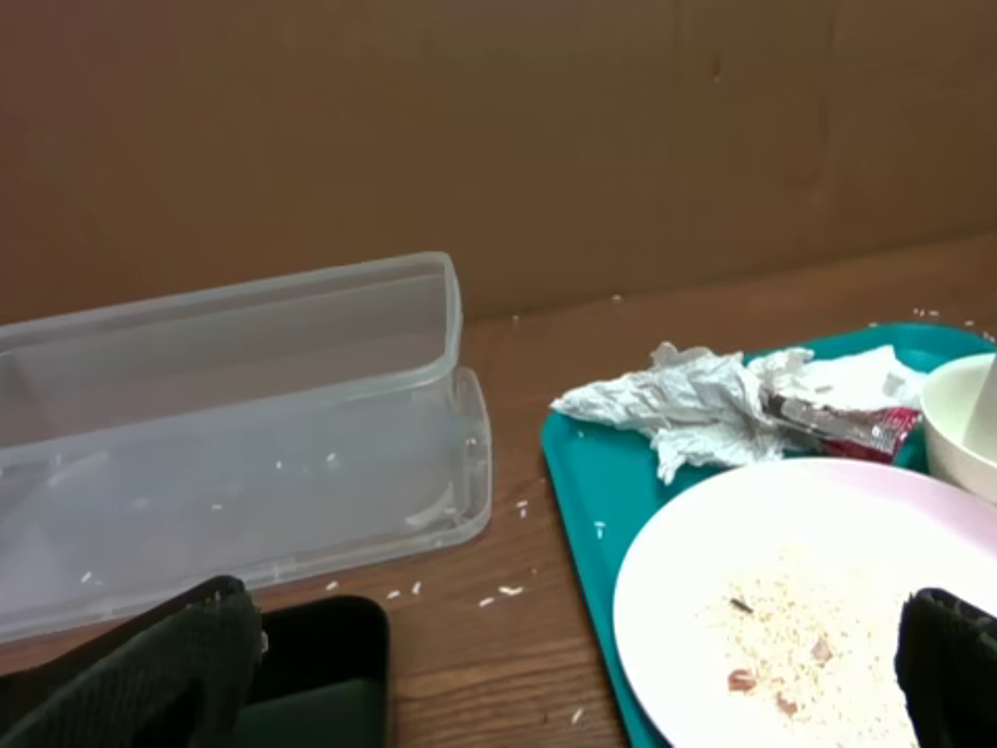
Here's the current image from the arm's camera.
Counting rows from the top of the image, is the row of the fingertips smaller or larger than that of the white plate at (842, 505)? Larger
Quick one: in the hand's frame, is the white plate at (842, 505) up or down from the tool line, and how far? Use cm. Down by 12.8 cm
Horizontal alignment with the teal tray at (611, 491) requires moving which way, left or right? Right
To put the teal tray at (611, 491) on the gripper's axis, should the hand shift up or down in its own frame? Down
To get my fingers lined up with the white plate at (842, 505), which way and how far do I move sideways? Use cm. Right by 12.8 cm
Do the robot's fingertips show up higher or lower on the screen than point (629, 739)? Higher
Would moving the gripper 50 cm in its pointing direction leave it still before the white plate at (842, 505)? No
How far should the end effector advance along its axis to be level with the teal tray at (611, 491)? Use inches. 9.5 in
